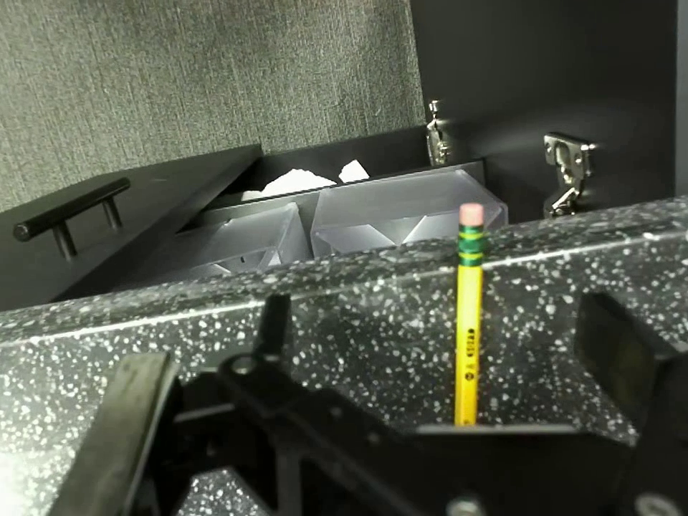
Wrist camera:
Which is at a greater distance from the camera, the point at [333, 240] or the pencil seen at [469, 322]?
point at [333, 240]

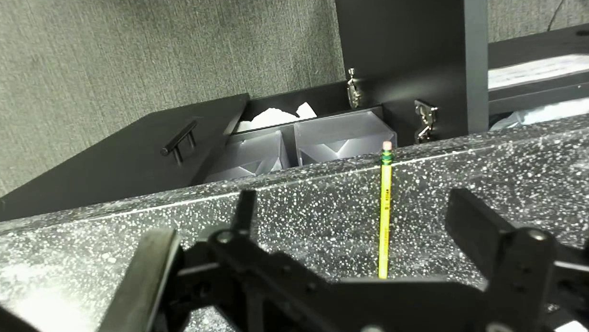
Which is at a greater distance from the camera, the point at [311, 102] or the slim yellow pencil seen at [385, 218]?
point at [311, 102]

